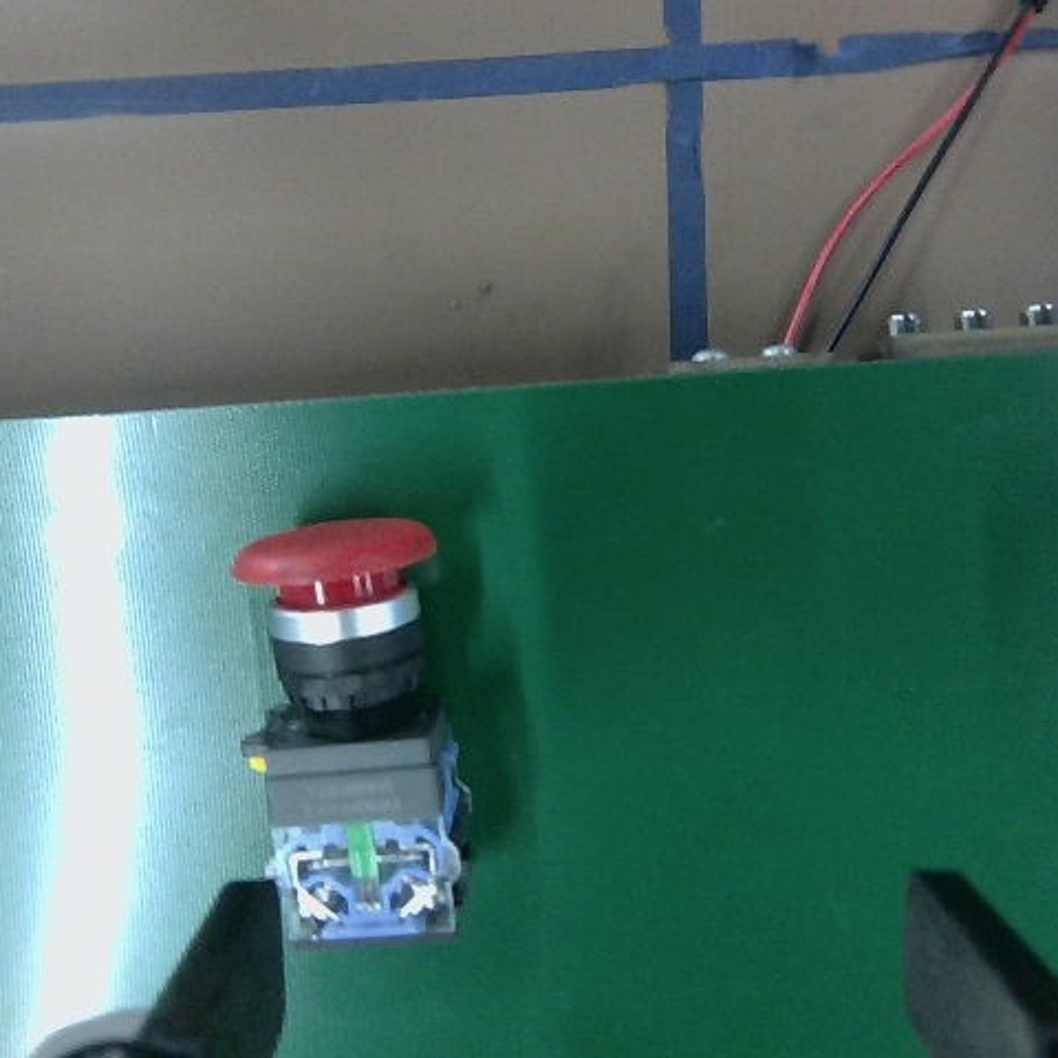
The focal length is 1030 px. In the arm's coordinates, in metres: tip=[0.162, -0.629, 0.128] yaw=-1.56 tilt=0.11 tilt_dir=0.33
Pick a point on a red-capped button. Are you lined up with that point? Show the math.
Red-capped button: at (327, 563)
Going straight down, the gripper lands at: (577, 792)
Error right in the image ≈ -0.047 m
Error up in the image ≈ 0.052 m
Image right, in the arm's axes = (cos(yaw), sin(yaw)) = (cos(-1.56), sin(-1.56)) = (0.011, -1.000)
Image up, in the arm's axes = (-sin(yaw), cos(yaw)) = (1.000, 0.011)
Move = error right × image right + error up × image up = -0.047 × (0.011, -1.000) + 0.052 × (1.000, 0.011) = (0.051, 0.048) m
Goal = tip + move = (0.162, -0.629) + (0.051, 0.048) = (0.213, -0.581) m
Length of the move = √(0.051² + 0.048²) = 0.070 m
Lined up (within 0.02 m)? 0.070 ≥ 0.02, so no
